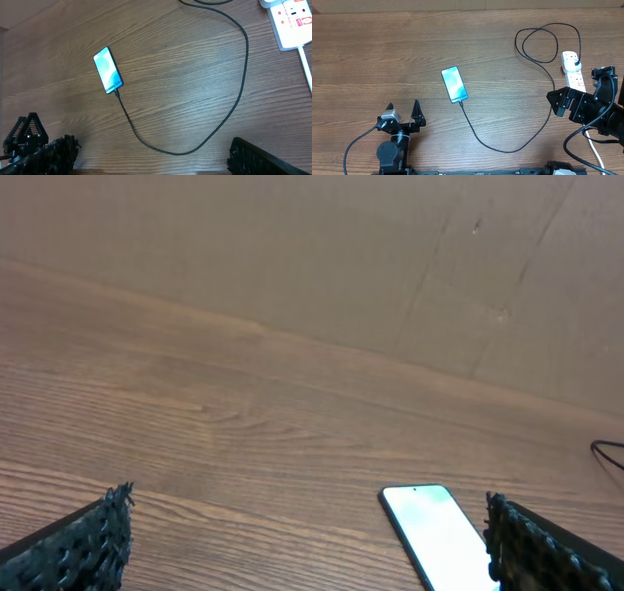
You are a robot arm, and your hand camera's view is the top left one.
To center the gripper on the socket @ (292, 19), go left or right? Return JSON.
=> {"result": "right"}
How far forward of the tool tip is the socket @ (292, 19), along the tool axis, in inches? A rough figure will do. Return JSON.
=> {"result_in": 12}
